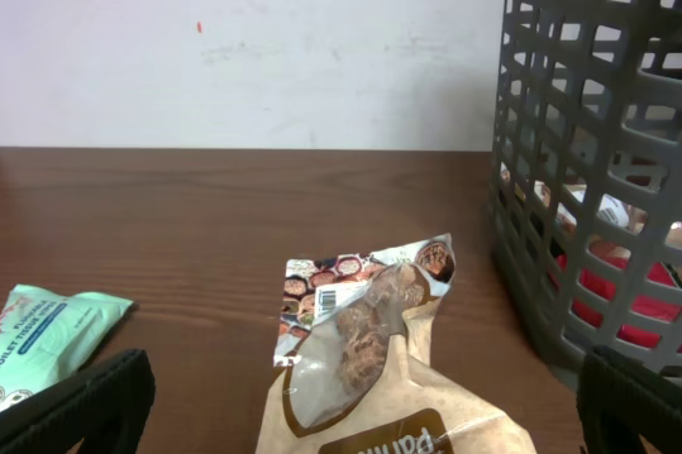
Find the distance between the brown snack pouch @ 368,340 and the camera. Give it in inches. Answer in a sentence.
Its depth is about 10.1 in.
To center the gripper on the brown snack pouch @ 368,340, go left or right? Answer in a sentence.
That's right.
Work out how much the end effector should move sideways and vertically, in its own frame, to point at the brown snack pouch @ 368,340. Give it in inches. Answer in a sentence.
The gripper should go 0.6 in to the right and 4.1 in down.
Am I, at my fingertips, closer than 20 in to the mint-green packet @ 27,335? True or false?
True.
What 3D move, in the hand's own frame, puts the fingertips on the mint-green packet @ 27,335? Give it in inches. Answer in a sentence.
In the gripper's frame, the offset from the fingertips to the mint-green packet @ 27,335 is 8.1 in to the left, 4.2 in down and 5.3 in forward.
